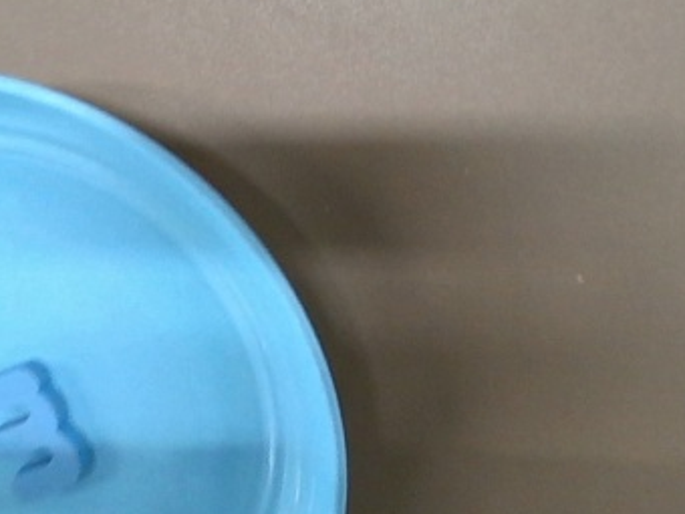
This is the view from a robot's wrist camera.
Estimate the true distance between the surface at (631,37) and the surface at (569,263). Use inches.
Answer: 2.1
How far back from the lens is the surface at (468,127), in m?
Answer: 0.192
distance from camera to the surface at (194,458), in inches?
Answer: 8.0
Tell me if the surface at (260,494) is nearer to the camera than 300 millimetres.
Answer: Yes.
